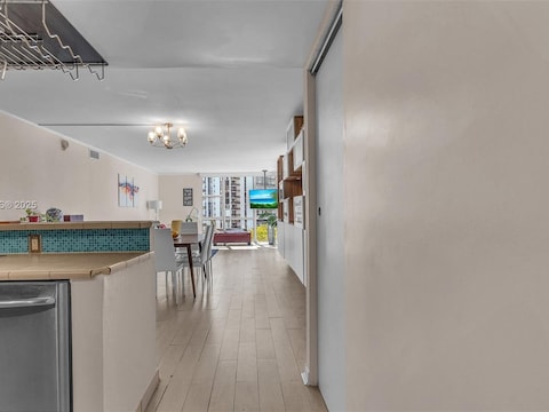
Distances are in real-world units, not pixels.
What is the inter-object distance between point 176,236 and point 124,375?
3770 mm

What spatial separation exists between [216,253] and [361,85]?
871 cm

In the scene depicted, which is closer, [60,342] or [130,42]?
[60,342]

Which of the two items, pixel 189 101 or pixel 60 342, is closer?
pixel 60 342

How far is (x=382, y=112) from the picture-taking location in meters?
1.09

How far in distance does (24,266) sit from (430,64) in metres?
1.87

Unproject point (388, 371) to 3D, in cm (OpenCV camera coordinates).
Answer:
(33, 48, 107)

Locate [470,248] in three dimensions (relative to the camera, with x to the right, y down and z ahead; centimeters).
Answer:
(35, 8, 68)

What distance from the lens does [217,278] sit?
5994 millimetres

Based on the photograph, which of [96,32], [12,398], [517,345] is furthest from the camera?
[96,32]

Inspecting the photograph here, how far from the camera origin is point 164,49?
227 centimetres

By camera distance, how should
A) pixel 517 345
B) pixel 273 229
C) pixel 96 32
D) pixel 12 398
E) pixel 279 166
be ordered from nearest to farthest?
pixel 517 345, pixel 12 398, pixel 96 32, pixel 279 166, pixel 273 229

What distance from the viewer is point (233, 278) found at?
5984 mm

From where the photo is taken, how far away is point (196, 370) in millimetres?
2591

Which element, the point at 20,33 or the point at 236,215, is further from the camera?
the point at 236,215

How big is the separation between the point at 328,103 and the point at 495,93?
4.80 ft

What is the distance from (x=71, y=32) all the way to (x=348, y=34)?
1594mm

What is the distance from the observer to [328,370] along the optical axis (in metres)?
2.06

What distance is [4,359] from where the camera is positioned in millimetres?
1505

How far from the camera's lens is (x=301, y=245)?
480 centimetres

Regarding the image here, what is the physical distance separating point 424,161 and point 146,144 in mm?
7115

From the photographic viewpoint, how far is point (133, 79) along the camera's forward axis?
362 cm

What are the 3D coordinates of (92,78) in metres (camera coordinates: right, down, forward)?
(-1.81, -1.26, 3.51)
